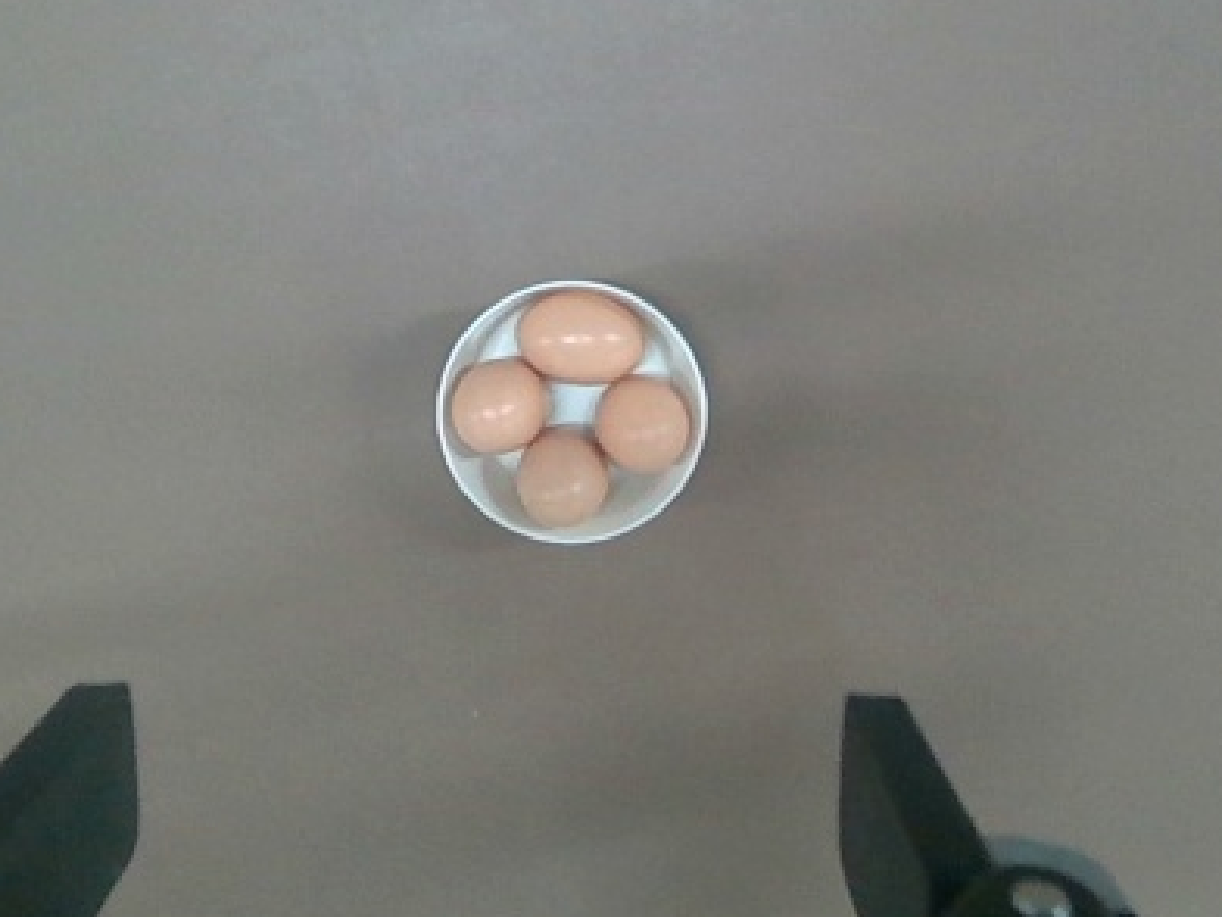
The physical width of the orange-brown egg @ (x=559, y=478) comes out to 4.0 centimeters.
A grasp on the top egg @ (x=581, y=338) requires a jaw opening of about 5.6 centimeters.
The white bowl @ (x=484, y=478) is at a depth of 54.7 centimeters.
